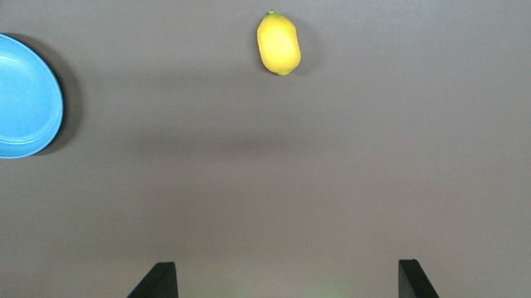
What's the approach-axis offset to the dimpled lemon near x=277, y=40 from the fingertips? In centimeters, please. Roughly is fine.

38 centimeters

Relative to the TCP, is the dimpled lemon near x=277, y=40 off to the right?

no

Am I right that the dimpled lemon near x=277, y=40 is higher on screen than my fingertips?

yes

